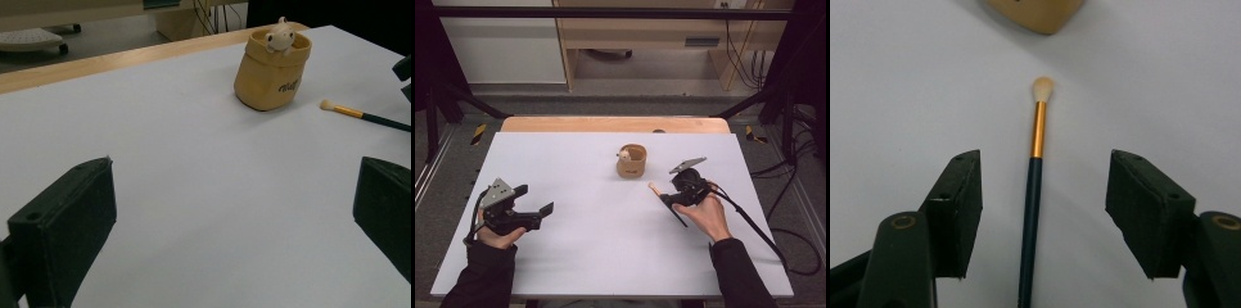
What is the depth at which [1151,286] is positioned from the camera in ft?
0.472

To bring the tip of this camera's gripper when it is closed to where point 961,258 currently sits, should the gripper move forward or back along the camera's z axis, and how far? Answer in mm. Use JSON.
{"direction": "back", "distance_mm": 40}

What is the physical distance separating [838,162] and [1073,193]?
13.3 centimetres

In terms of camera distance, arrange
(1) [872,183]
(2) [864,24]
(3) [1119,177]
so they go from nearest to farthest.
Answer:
1. (3) [1119,177]
2. (1) [872,183]
3. (2) [864,24]

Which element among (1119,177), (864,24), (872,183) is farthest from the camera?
(864,24)

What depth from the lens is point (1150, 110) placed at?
0.577 ft

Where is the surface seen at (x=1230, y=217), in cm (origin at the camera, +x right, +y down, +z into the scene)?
(4.7, 1.5, 7.0)

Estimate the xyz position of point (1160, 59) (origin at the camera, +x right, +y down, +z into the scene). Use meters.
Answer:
(0.083, -0.063, 0.189)

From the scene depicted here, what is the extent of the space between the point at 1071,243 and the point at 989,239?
0.043 metres

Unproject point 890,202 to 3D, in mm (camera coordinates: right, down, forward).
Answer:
(-78, 26, 147)

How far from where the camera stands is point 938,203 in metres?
0.068

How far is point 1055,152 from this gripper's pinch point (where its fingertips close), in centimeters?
5.1

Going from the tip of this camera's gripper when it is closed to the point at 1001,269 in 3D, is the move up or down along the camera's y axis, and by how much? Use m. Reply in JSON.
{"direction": "down", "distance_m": 0.053}

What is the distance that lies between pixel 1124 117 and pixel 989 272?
0.387ft

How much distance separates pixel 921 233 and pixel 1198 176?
0.157 meters

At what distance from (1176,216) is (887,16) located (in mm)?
209

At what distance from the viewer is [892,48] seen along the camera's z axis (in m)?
0.177

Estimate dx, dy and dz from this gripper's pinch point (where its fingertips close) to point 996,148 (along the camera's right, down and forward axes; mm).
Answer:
(-26, -10, 48)

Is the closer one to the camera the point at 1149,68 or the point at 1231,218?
the point at 1231,218

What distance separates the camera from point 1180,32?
197 mm

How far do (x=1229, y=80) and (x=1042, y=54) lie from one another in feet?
0.402

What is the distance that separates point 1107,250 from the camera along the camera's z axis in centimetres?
14.8

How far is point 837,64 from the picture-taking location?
0.170 meters

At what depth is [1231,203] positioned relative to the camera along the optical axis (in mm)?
161

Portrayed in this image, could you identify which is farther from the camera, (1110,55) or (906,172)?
(1110,55)

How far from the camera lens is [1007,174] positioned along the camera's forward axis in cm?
15.6

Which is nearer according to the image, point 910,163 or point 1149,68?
point 910,163
